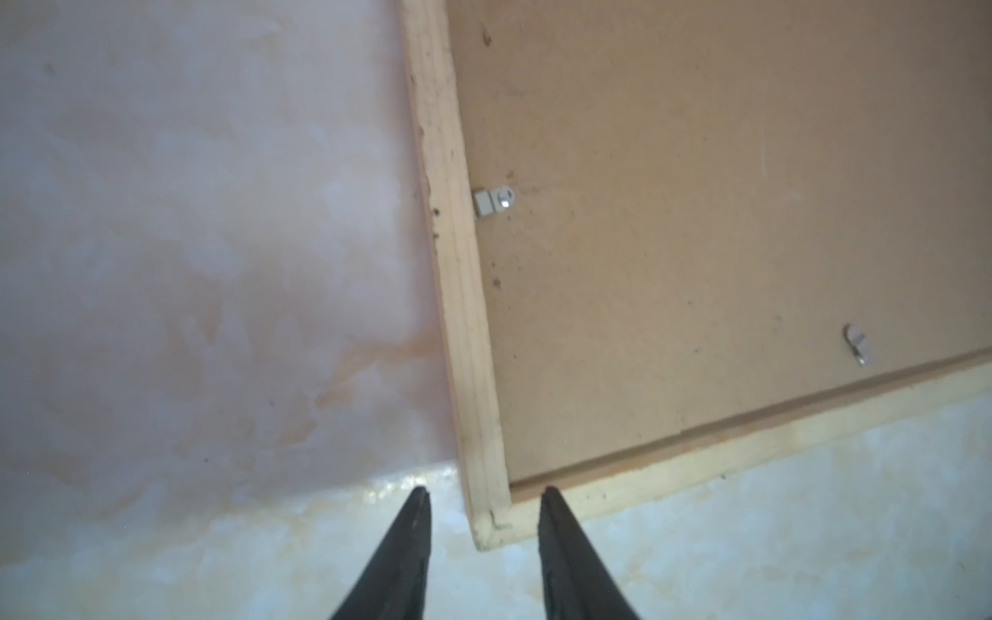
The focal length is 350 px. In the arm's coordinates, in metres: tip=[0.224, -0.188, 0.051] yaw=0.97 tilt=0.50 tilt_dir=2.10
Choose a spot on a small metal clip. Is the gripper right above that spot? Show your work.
Small metal clip: pixel (855, 337)
Going straight down, the gripper lands at: (463, 464)
Gap right in the image ≈ 0.191 m
Gap up in the image ≈ 0.035 m
Image right, in the arm's axes = (cos(yaw), sin(yaw)) = (cos(0.97), sin(0.97)) = (0.565, 0.825)
Image up, in the arm's axes = (-sin(yaw), cos(yaw)) = (-0.825, 0.565)
Move = gap right * image right + gap up * image up = 0.191 * (0.565, 0.825) + 0.035 * (-0.825, 0.565) = (0.079, 0.177) m
Goal = tip + move = (0.224, -0.188) + (0.079, 0.177) = (0.303, -0.011) m
Length of the move = sqrt(0.079^2 + 0.177^2) = 0.194 m
Lined up (within 0.02 m)? 0.194 >= 0.02, so no
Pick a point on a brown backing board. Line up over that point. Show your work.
Brown backing board: pixel (742, 158)
Going straight down, the gripper lands at: (463, 464)
Gap right in the image ≈ 0.123 m
Gap up in the image ≈ 0.110 m
Image right, in the arm's axes = (cos(yaw), sin(yaw)) = (cos(0.97), sin(0.97)) = (0.565, 0.825)
Image up, in the arm's axes = (-sin(yaw), cos(yaw)) = (-0.825, 0.565)
Move = gap right * image right + gap up * image up = 0.123 * (0.565, 0.825) + 0.110 * (-0.825, 0.565) = (-0.021, 0.164) m
Goal = tip + move = (0.224, -0.188) + (-0.021, 0.164) = (0.203, -0.024) m
Length of the move = sqrt((-0.021)^2 + 0.164^2) = 0.165 m
Lined up before the move (within 0.02 m)? 0.165 >= 0.02, so no
